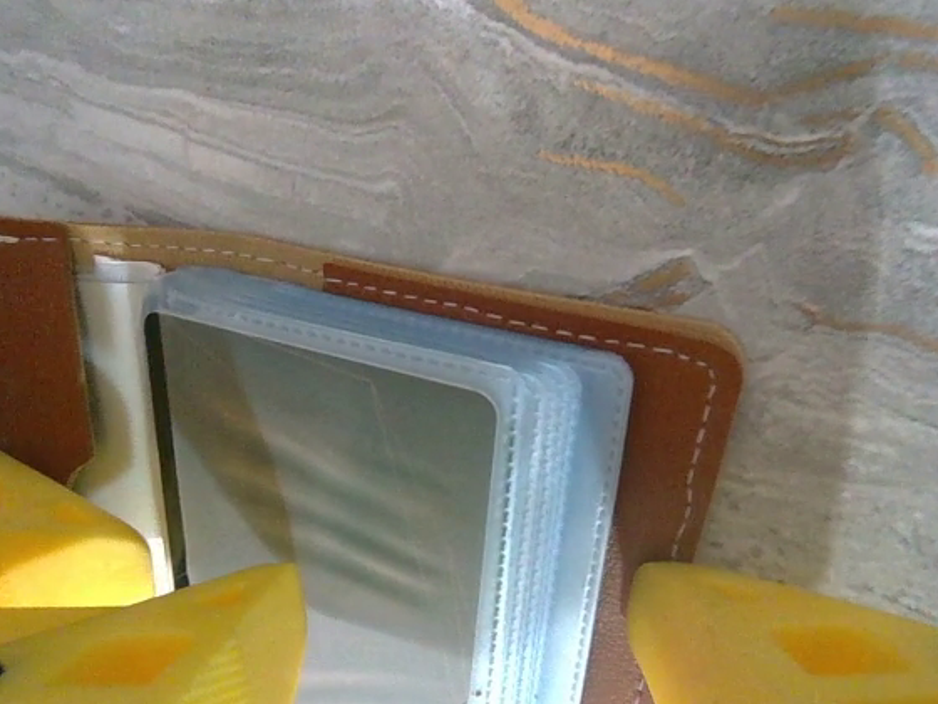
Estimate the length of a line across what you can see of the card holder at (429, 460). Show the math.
Actual size ≈ 6.7 cm
Edge pixels: (176, 490), (602, 563)
Apparent size = sqrt((602 - 176)^2 + (563 - 490)^2) = 432 px
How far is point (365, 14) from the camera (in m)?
0.08
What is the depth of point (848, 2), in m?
0.06
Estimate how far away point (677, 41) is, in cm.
7.1
